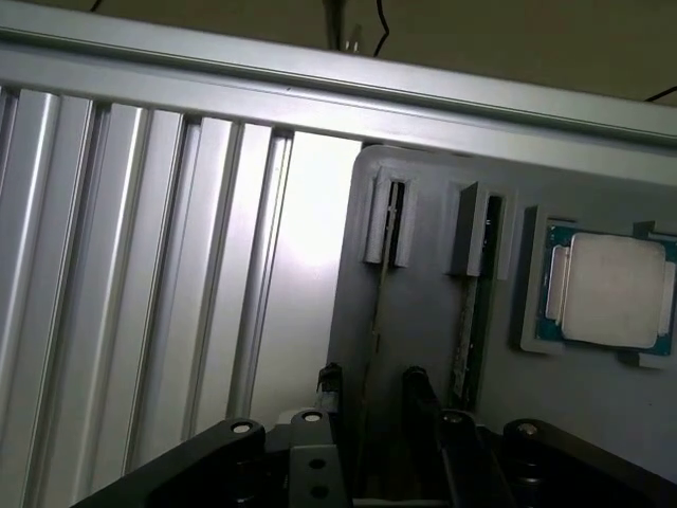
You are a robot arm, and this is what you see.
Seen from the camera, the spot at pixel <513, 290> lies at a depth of 17 centimeters.
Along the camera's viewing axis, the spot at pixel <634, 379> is 17 centimeters out.
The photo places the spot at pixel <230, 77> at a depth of 18 centimeters.
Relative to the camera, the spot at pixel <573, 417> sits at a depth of 17 centimeters.
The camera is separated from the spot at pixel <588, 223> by 17 centimeters.
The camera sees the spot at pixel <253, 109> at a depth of 18 centimeters.
